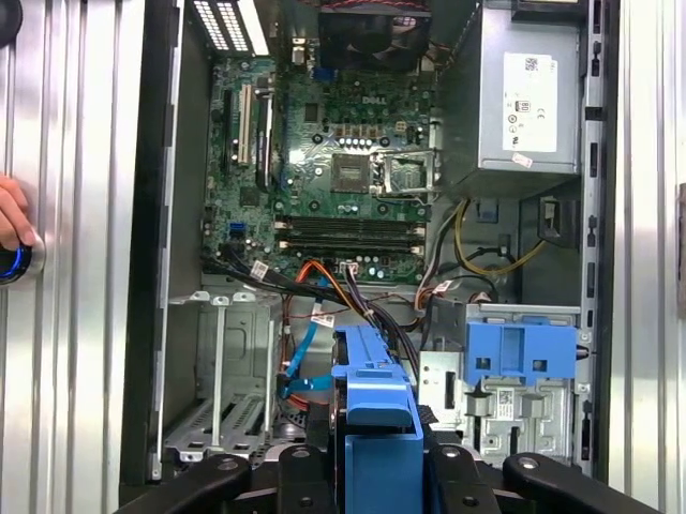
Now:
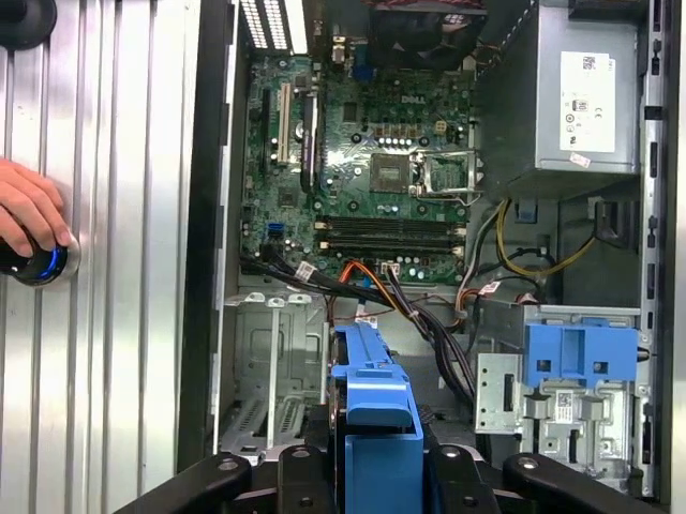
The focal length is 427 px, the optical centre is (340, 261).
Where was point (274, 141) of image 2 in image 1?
[236, 142]
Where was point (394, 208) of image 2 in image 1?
[355, 208]
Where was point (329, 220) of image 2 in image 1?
[289, 219]
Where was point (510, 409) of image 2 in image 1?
[452, 407]
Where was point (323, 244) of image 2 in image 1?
[282, 244]
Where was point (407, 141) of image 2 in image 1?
[368, 142]
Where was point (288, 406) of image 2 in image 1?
[248, 403]
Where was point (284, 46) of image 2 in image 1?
[245, 48]
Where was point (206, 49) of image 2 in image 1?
[150, 52]
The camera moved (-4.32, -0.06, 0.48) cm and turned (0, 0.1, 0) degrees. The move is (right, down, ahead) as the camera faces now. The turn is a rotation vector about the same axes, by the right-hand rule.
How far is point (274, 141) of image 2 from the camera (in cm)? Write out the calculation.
Same point in image 1: (236, 142)
Lens distortion: small
Without the rotation = (236, 142) rotated by (0, -0.1, 0) degrees = (235, 142)
Shift in x = 235 - 274 = -39 px
Pixels from centre = 235 - 340 = -105 px
Depth = (focal length * move right - pixels from centre * move ahead) / shift = (427 * (-4.32) - (-105) * 0.48) / (-39) = (-1844.64 - (-50.4)) / (-39) = -1794.24 / (-39) = 46.0 cm
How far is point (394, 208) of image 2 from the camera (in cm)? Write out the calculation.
Same point in image 1: (355, 208)
Lens distortion: small
Without the rotation = (355, 208) rotated by (0, -0.1, 0) degrees = (354, 208)
Shift in x = 354 - 394 = -40 px
Pixels from centre = 354 - 340 = 14 px
Depth = (focal length * move right - pixels from centre * move ahead) / shift = (427 * (-4.32) - 14 * 0.48) / (-40) = (-1844.64 - 6.72) / (-40) = -1851.36 / (-40) = 46.3 cm
